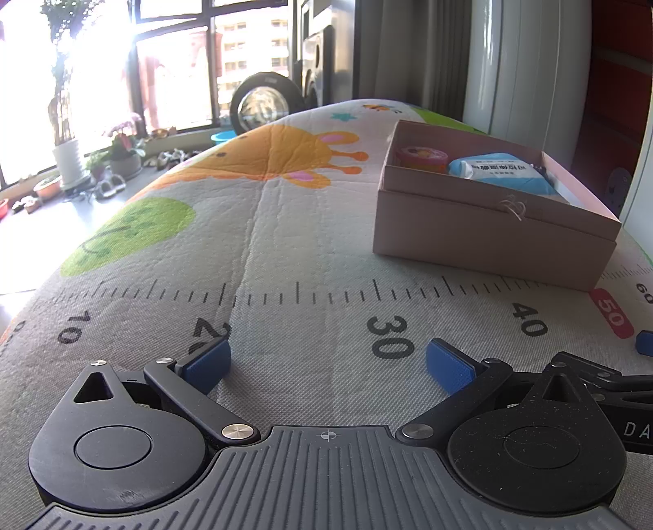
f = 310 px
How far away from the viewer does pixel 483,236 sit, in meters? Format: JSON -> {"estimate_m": 0.191}
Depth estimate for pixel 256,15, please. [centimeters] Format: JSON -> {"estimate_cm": 170.3}
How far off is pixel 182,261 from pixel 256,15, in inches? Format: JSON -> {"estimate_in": 98.7}
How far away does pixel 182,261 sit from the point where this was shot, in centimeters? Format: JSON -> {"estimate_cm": 21.0}
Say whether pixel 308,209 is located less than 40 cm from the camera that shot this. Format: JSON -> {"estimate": true}
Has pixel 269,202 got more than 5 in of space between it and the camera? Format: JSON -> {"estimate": true}
